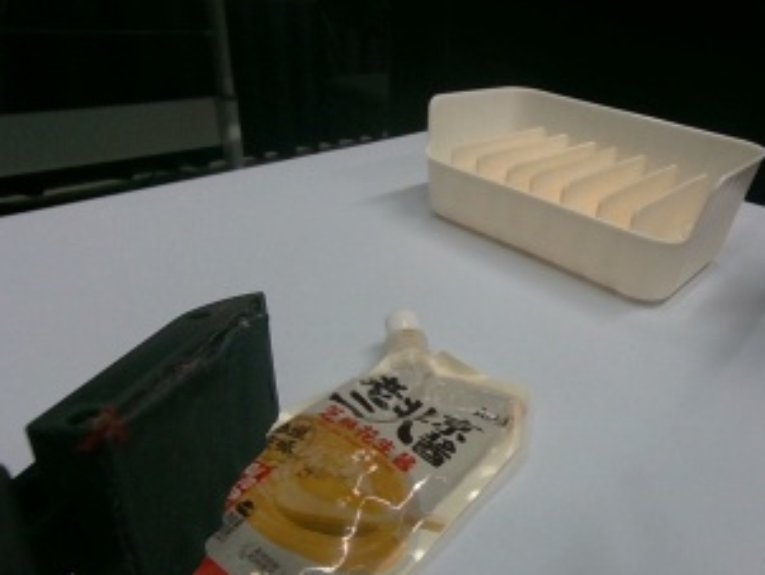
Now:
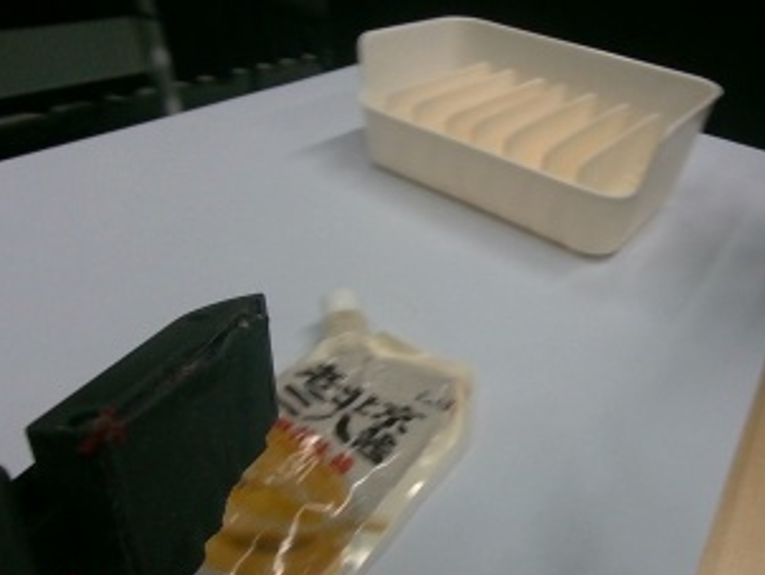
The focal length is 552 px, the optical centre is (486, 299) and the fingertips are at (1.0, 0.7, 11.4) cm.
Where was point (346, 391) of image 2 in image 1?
[407, 402]
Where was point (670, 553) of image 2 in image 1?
out of view
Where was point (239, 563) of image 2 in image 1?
[303, 543]
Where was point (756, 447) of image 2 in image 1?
out of view
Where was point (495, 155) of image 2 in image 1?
[551, 203]
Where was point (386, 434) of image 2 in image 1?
[446, 440]
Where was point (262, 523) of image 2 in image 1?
[327, 508]
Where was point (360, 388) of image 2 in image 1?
[421, 401]
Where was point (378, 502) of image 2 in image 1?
[437, 503]
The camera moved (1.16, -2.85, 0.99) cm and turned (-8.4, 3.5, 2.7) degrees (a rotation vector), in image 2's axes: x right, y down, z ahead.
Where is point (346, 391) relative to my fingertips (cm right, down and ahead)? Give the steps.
Same point in image 1: (407, 402)
Lens distortion: small
With the camera's turn undone = (407, 402) rotated by (8.4, -3.5, -2.7) degrees = (377, 325)
Shift in y = 325 - 391 = -66 px
Pixels from centre = 325 - 299 = 26 px
Depth = (focal length × move down - pixels from centre × move ahead) / shift = (552 × (-2.85) - 26 × 0.99) / (-66) = (-1573.2 - 25.74) / (-66) = -1598.94 / (-66) = 24.2 cm
Right of the camera = (x - centre x) × depth / focal length = (346 - 486) × 24.2 / 552 = -6.1 cm
Down from the camera = (y - centre y) × depth / focal length = (391 - 299) × 24.2 / 552 = 4.0 cm
From the fingertips = (right, down, depth) - fingertips = (-6.1, 4.0, 24.2) - (1.0, 0.7, 11.4) = (-7.1, 3.3, 12.8) cm
Is that point where the fingertips would close? no
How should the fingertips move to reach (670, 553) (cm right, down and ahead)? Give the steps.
Same point in image 1: out of view, so can't triangulate
Estimated depth ≈ 20.7 cm
Right of the camera = (x - centre x) × depth / focal length = (670 - 486) × 20.7 / 552 = 6.9 cm
Down from the camera = (y - centre y) × depth / focal length = (553 - 299) × 20.7 / 552 = 9.5 cm
From the fingertips = (right, down, depth) - fingertips = (6.9, 9.5, 20.7) - (1.0, 0.7, 11.4) = (5.9, 8.8, 9.3) cm
Is that point where the fingertips would close? no
